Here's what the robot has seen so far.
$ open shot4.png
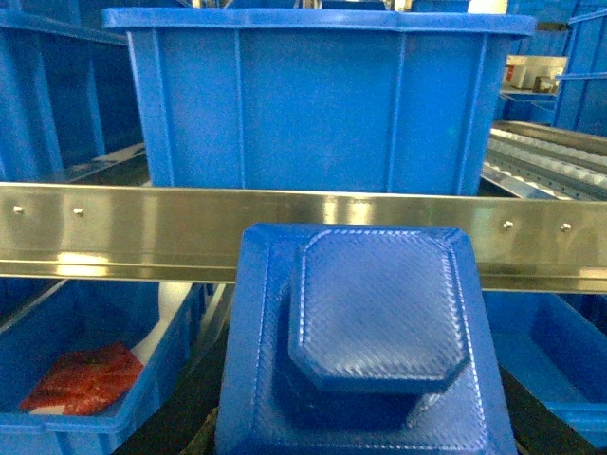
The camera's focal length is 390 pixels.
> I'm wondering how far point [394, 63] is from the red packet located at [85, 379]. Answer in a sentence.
A straight line from the red packet located at [85, 379] to point [394, 63] would be 0.875 m long.
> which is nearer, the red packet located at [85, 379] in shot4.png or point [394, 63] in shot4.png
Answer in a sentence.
In the comparison between the red packet located at [85, 379] in shot4.png and point [394, 63] in shot4.png, the closer to the camera is point [394, 63] in shot4.png.
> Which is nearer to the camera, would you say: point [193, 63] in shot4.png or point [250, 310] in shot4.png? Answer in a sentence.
Of point [193, 63] in shot4.png and point [250, 310] in shot4.png, the camera is closer to point [250, 310] in shot4.png.
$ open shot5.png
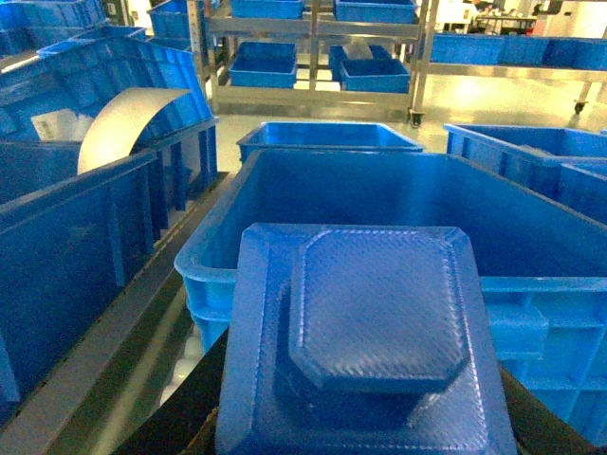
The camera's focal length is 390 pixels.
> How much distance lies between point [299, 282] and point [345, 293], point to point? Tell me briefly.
Point [299, 282] and point [345, 293] are 0.008 m apart.
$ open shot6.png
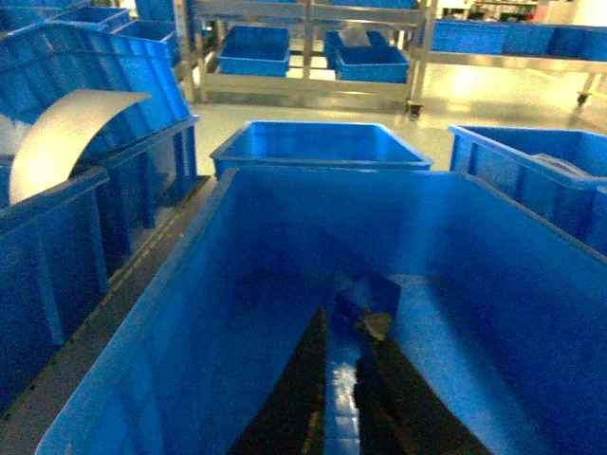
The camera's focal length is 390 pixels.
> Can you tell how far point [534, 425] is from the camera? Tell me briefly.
The camera is separated from point [534, 425] by 0.335 m.
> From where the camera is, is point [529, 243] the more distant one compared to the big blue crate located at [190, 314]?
Yes.
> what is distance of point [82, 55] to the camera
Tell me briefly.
The z-distance from the camera to point [82, 55] is 0.508 m.
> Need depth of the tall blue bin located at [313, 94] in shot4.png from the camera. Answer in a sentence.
The z-distance from the camera to the tall blue bin located at [313, 94] in shot4.png is 0.320 m.
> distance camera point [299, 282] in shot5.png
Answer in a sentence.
Looking through the camera, point [299, 282] in shot5.png is about 0.060 m away.
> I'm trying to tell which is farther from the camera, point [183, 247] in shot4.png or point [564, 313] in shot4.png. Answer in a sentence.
Checking point [183, 247] in shot4.png against point [564, 313] in shot4.png, the farther from the camera turns out to be point [564, 313] in shot4.png.
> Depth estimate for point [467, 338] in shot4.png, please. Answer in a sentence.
The distance from the camera to point [467, 338] in shot4.png is 0.062 m.
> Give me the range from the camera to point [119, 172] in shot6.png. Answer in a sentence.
The camera is separated from point [119, 172] in shot6.png by 0.519 m.
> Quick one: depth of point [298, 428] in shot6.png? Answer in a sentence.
The camera is separated from point [298, 428] in shot6.png by 0.061 m.
